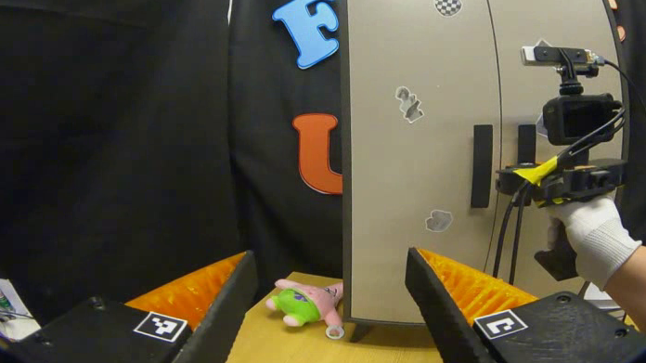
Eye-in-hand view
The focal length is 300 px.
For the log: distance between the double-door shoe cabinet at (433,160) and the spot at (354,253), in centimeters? 25.8 centimetres.
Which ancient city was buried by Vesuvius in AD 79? Pompeii
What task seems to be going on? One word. Opening
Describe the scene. A tall beige cabinet with dark handles stands on a wooden surface in front of black cloth hung with colourful letters. A pink and green plush toy lies beside it, and a gloved hand holds a camera-equipped device near the handles. Two orange gripper fingers with square markers reach in from the bottom.
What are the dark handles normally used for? They are used for pulling the cabinet doors open and shut.
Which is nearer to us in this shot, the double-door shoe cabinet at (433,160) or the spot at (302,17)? The double-door shoe cabinet at (433,160).
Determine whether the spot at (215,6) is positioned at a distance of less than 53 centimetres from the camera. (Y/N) N.
